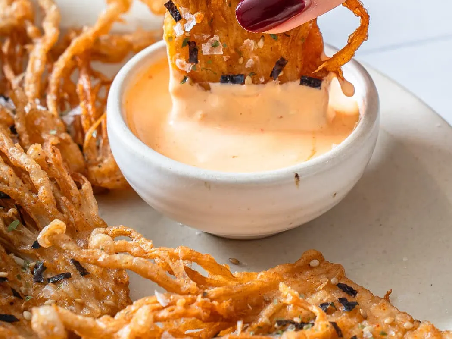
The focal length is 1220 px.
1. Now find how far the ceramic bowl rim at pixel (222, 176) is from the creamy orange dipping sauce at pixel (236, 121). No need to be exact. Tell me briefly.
Around 1 inch, point to point.
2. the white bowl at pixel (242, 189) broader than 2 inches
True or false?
true
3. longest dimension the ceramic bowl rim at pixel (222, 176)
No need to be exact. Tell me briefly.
Roughly 3 inches.
